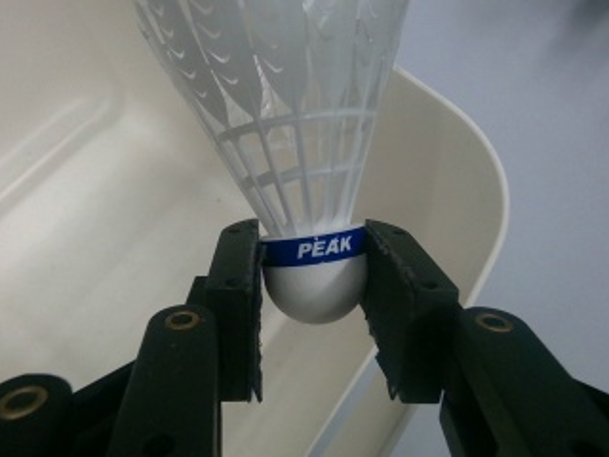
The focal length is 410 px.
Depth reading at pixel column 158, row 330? 65 millimetres
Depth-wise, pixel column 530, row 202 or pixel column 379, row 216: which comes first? pixel column 379, row 216
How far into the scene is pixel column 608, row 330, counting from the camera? 269 millimetres
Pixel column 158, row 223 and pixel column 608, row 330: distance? 287 millimetres
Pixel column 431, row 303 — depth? 73 millimetres
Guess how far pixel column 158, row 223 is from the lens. 251 millimetres
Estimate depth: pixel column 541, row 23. 358 millimetres
